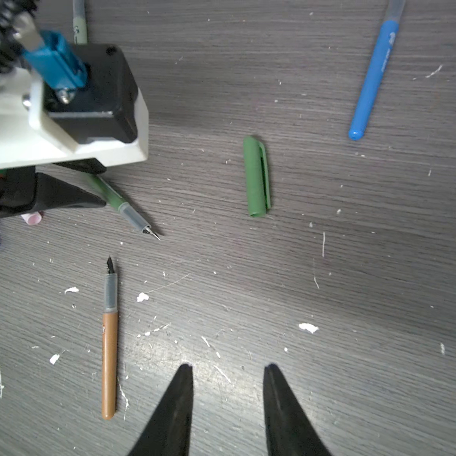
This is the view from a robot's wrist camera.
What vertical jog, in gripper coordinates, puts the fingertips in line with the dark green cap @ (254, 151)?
50 mm up

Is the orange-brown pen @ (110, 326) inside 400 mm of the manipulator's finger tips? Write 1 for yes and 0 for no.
1

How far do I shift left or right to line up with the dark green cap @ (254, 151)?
22 mm right

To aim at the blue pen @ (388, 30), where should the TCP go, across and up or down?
116 mm right / 124 mm up

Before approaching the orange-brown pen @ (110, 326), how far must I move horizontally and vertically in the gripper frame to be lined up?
97 mm left / 76 mm down

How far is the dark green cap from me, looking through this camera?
197 mm

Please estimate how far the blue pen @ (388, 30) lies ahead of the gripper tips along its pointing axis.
158 mm

